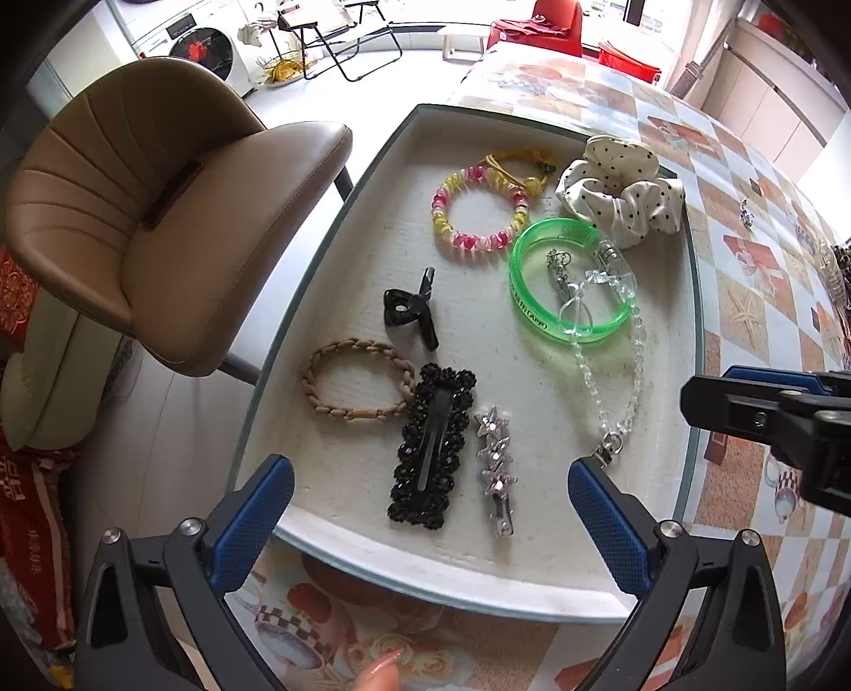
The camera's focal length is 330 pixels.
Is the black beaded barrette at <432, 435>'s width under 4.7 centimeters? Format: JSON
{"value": true}

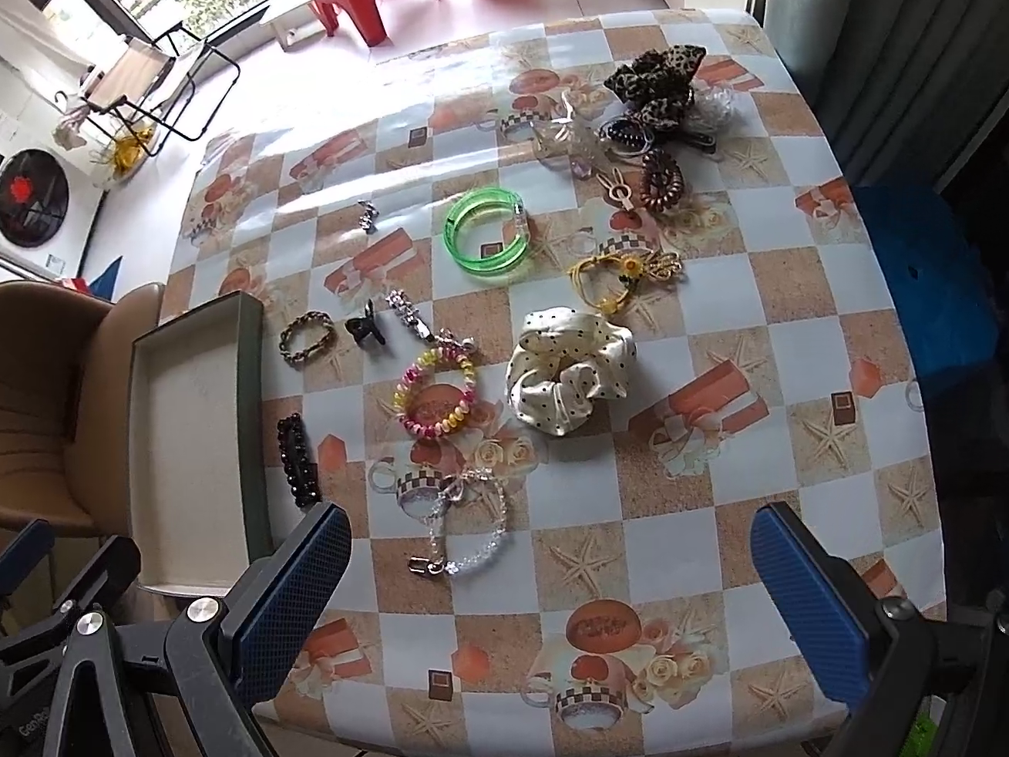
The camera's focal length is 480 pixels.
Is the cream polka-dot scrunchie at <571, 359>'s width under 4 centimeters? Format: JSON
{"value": false}

